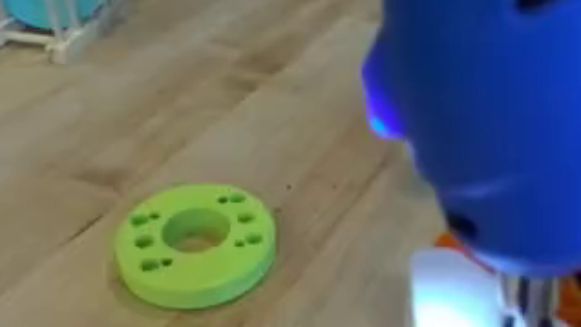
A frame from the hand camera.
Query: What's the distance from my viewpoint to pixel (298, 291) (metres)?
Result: 0.385
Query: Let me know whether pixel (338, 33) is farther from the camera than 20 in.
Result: yes
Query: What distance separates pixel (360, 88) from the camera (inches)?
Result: 22.3
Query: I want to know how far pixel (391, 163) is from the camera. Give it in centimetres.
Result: 48.0
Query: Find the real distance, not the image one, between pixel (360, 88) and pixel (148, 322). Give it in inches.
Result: 11.0
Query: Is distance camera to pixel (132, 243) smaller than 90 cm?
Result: yes
